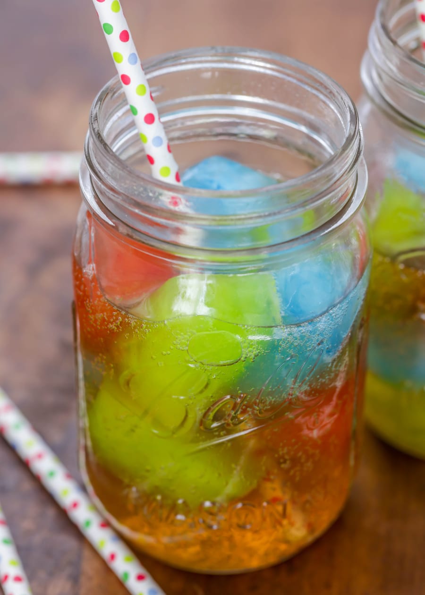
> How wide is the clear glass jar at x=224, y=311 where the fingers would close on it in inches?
It measures about 3.0 in.
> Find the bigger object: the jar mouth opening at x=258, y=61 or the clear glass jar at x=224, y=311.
the clear glass jar
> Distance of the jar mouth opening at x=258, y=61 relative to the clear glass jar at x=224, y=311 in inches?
My estimate is 3.1 in.
